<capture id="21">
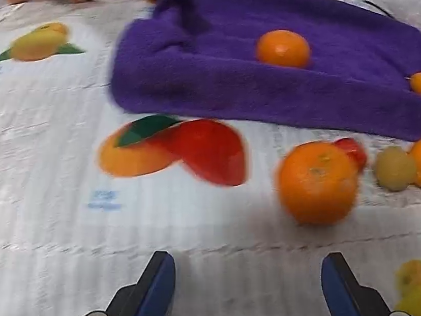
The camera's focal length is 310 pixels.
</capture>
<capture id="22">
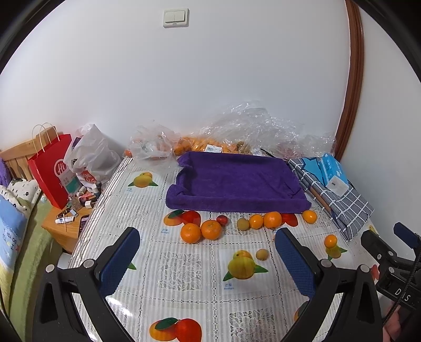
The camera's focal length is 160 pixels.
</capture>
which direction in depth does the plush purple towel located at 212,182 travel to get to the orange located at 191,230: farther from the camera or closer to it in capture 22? Closer
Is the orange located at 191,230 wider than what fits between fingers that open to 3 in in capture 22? No
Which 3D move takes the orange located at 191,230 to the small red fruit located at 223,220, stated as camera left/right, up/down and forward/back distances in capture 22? 2.5 in right, 0.4 in up, 1.6 in forward
